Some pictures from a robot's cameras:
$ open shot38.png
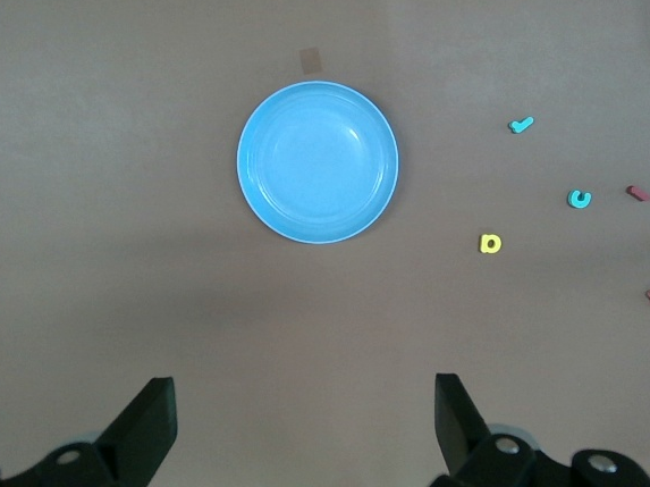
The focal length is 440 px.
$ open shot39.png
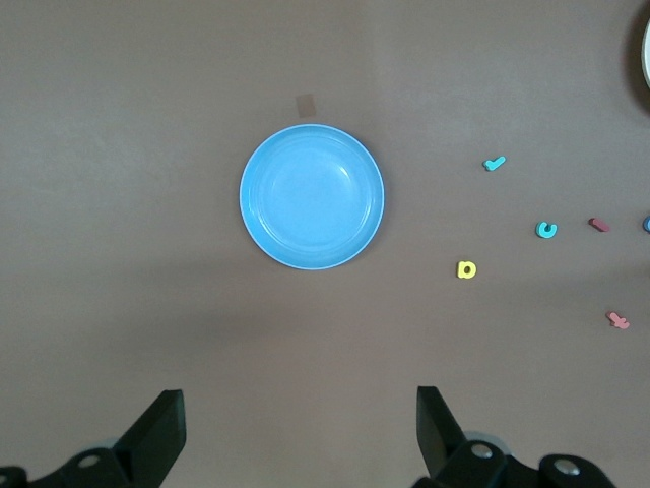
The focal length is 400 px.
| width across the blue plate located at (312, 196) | 0.199 metres. |
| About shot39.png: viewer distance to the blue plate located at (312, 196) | 0.555 metres. |
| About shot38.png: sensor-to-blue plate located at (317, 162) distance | 0.555 metres. |
